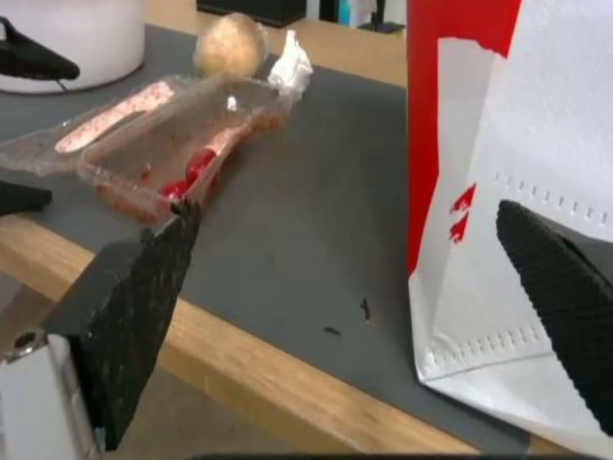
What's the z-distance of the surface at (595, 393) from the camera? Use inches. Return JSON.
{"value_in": 3.2}
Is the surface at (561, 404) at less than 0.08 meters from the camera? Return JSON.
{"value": false}
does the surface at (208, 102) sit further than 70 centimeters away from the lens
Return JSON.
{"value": false}
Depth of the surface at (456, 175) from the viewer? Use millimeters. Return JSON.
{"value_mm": 172}
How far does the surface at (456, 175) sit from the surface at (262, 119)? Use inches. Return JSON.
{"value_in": 9.3}
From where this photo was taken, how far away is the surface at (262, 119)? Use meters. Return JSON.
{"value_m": 0.368}
